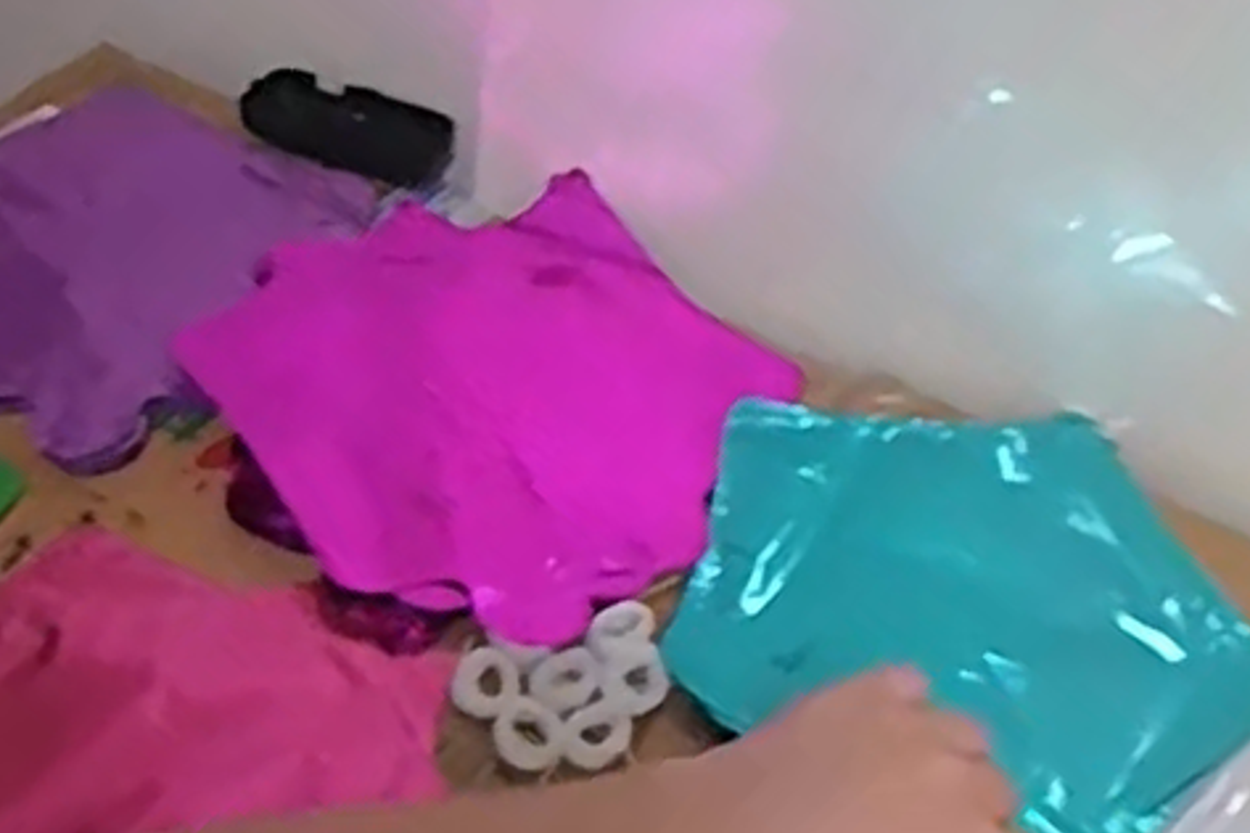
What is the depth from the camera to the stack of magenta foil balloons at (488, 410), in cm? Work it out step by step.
Edges: (315, 238), (632, 598)
Physical span across the view ≈ 21.6 cm
Apparent span = √((632 − 315)² + (598 − 238)²) = 480 px
Focal length ≈ 1520 px
Depth = focal length × physical span / apparent span = 1520 × 21.6 / 480 = 68.4 cm
